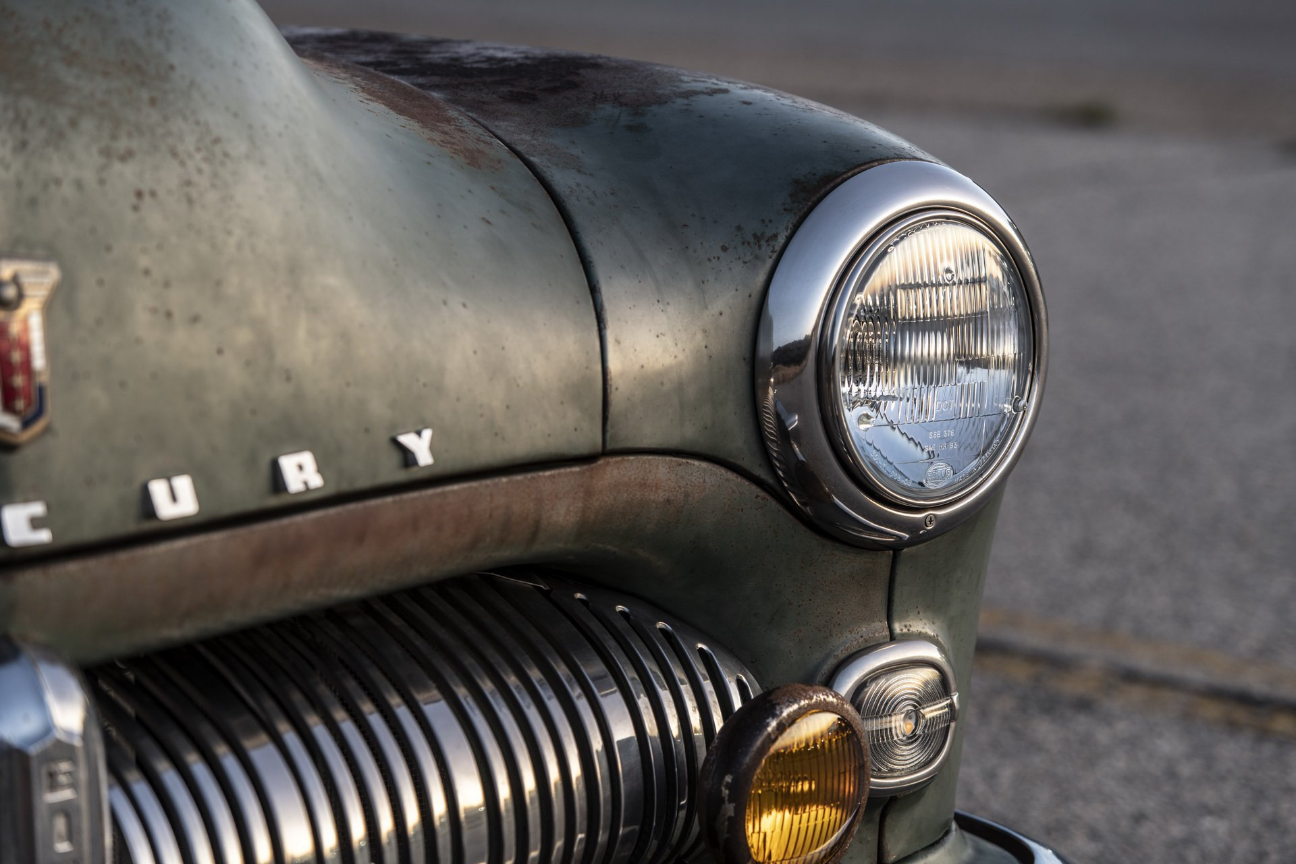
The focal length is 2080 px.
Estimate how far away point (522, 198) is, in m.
1.17
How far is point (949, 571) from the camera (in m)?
1.33
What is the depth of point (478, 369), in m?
1.10
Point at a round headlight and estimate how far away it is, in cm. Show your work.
Position in the image: (901, 355)
Edge pixels: (875, 544), (927, 163)
Size in the image = √((927 − 875)² + (544 − 163)²) = 385 px
Physical size ≈ 22.6 cm
Depth = focal length × physical size ÷ size in the image = 2080 × 22.6 ÷ 385 = 122.1 cm
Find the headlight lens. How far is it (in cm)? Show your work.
Position in the image: (928, 358)
Edge pixels: (912, 503), (946, 212)
Size in the image = √((946 − 912)² + (503 − 212)²) = 293 px
Physical size ≈ 17.3 cm
Depth = focal length × physical size ÷ size in the image = 2080 × 17.3 ÷ 293 = 122.8 cm
